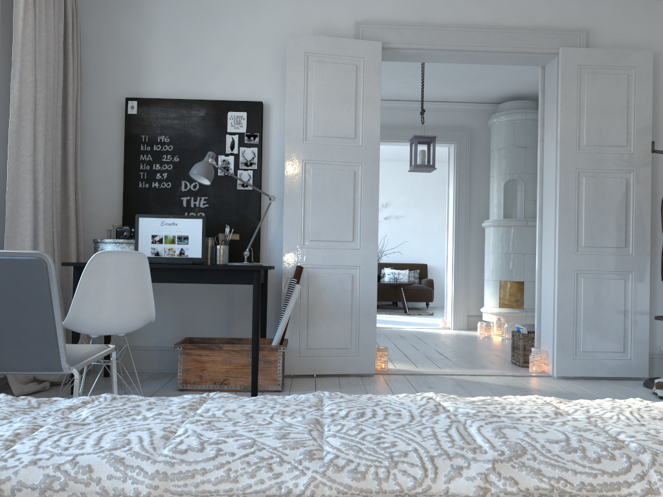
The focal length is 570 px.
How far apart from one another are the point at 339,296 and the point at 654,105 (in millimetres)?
2679

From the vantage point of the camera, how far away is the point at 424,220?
11.2m

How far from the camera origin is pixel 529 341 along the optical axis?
452 centimetres

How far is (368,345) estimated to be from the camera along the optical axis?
4.00 metres

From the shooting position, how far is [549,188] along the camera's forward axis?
4237mm

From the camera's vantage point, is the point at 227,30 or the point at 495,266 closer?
the point at 227,30

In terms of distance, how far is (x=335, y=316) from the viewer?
3953mm

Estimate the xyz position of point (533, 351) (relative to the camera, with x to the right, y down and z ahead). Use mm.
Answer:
(1489, 680, 4238)

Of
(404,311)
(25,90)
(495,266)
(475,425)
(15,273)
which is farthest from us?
(404,311)

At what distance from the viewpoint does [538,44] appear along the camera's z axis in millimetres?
4106

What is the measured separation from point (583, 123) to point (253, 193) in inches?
93.7

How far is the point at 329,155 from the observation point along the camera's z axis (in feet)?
13.0

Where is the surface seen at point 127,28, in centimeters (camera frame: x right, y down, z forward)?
(-143, -163, 404)

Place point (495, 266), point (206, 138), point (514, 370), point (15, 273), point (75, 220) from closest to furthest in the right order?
point (15, 273) < point (75, 220) < point (206, 138) < point (514, 370) < point (495, 266)

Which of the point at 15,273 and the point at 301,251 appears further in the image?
the point at 301,251

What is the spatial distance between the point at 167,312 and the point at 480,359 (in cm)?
259

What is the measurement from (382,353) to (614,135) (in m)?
2.26

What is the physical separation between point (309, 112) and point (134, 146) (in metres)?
1.23

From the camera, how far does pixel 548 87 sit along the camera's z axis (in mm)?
4288

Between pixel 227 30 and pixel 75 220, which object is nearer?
pixel 75 220

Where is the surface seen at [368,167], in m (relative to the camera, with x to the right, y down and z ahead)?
(0.26, -0.64, 4.00)

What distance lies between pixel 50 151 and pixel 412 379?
2731 millimetres

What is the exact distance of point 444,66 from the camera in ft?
19.1
